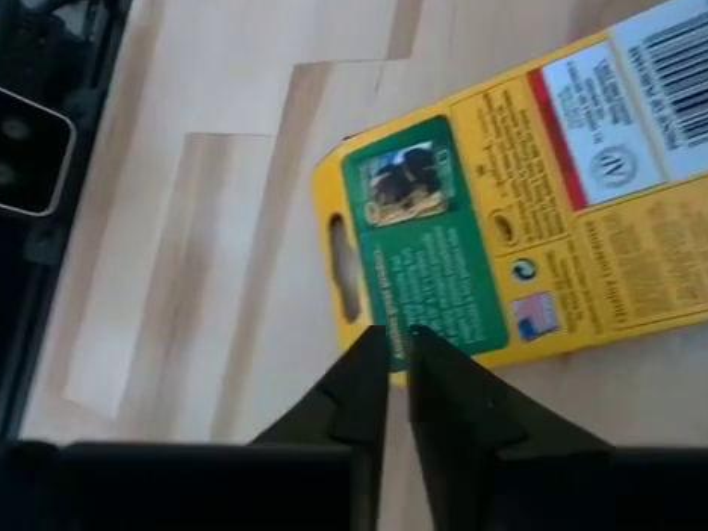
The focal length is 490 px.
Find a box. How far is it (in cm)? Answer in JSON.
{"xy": [583, 208], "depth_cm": 11.0}
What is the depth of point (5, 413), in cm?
20.8
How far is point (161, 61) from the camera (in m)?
0.203
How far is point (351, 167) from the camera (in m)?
0.140
